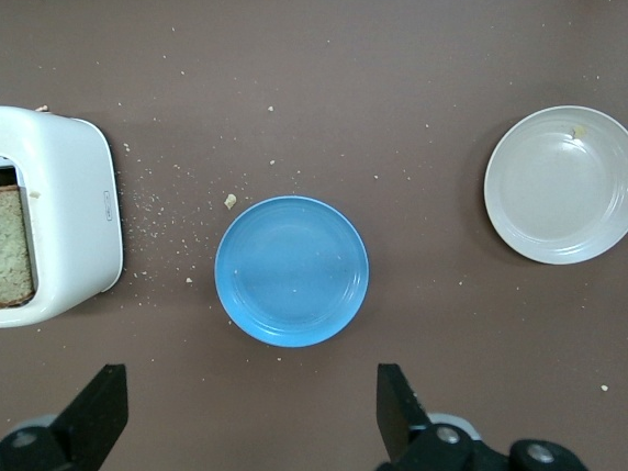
fingertip approach offset of the blue plate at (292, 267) (mm): 397
TCP lateral offset to the blue plate (mm; positive means left): -26
